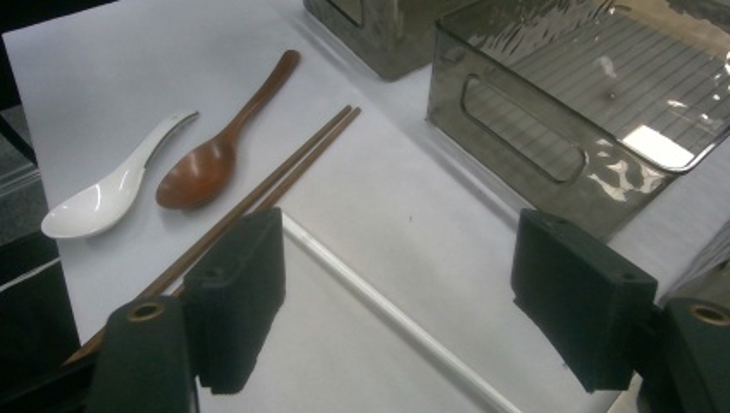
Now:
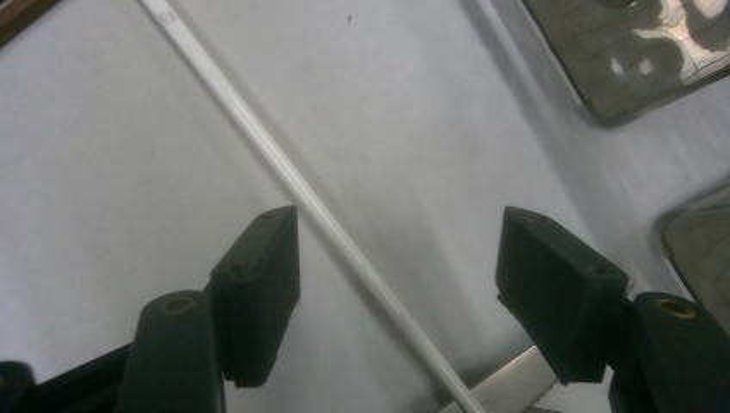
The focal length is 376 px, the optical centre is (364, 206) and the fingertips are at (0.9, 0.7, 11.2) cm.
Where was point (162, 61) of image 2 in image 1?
[306, 265]
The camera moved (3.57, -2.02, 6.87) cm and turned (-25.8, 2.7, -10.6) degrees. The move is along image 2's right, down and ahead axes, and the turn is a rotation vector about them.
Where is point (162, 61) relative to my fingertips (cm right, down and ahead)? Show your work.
Same point in image 1: (306, 265)
Lens distortion: small
Corrected for the turn = (306, 265) rotated by (25.8, -2.7, 10.6) degrees = (291, 78)
Disparity in x = 291 − 162 = 129 px
Pixels from centre = 291 − 364 = -73 px
Depth = (focal length × move right − pixels from centre × move ahead) / disparity = (376 × 3.57 − (-73) × 6.87) / 129 = (1342.32 − (-501.51)) / 129 = 1843.83 / 129 = 14.3 cm
Right of the camera = (x − centre x) × depth / focal length = (162 − 364) × 14.3 / 376 = -7.7 cm
Down from the camera = (y − centre y) × depth / focal length = (61 − 206) × 14.3 / 376 = -5.5 cm
From the fingertips = (right, down, depth) − fingertips = (-7.7, -5.5, 14.3) − (0.9, 0.7, 11.2) = (-8.6, -6.2, 3.1) cm
Between the fingers? no
